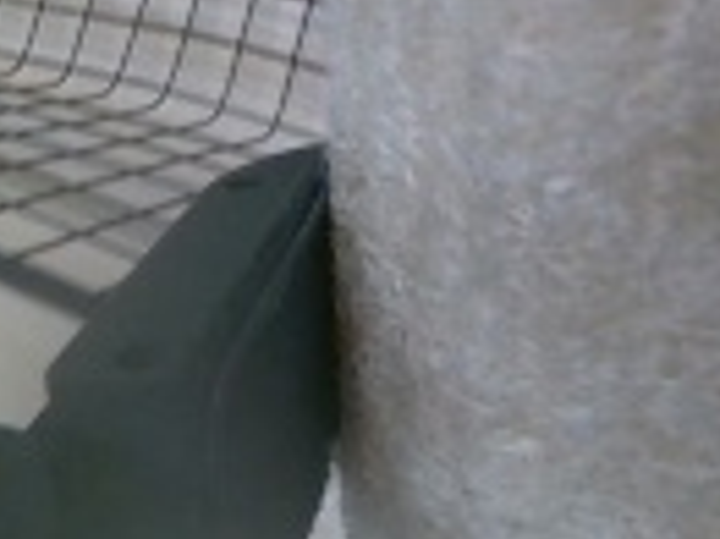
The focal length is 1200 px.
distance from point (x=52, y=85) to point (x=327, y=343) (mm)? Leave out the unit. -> 196
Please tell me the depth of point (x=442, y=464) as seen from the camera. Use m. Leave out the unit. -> 0.081
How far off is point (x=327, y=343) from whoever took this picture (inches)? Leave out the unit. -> 3.6
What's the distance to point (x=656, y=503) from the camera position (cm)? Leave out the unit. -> 7.4
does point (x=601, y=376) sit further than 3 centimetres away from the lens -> Yes.
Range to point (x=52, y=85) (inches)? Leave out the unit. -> 10.7
